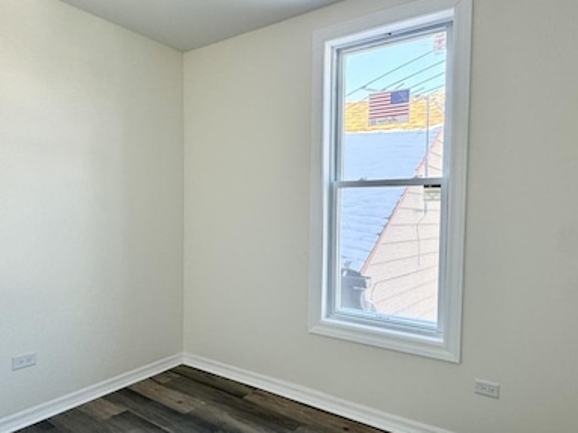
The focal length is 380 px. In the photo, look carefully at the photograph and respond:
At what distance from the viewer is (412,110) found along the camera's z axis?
7.90 feet

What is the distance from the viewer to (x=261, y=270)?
2.97 m

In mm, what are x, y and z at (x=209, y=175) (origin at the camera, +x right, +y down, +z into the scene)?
(-651, -334, 3292)

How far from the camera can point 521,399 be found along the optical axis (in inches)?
74.0

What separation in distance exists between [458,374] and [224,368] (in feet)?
6.17

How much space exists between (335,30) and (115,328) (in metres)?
2.67

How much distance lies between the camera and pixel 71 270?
2752 mm

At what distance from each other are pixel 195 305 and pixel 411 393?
1.95 meters

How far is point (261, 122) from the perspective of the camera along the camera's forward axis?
9.70ft

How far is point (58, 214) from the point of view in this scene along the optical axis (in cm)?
269

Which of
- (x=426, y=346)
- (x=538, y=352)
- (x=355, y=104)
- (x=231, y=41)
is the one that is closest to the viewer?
(x=538, y=352)

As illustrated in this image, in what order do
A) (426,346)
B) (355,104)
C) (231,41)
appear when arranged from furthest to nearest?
(231,41) > (355,104) > (426,346)

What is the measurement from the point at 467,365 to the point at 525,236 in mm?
785

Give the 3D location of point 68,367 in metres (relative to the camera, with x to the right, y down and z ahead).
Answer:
(-1.50, 1.05, 2.72)

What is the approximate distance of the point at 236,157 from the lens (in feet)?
10.2

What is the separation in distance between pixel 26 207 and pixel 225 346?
1.71 m

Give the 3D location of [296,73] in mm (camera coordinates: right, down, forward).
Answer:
(70, -1011, 2768)

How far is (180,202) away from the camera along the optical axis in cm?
345

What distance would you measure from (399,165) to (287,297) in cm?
123

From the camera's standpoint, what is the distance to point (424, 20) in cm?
227

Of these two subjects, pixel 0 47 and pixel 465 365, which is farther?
pixel 0 47

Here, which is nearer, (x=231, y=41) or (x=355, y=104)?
(x=355, y=104)

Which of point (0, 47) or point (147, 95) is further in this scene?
point (147, 95)
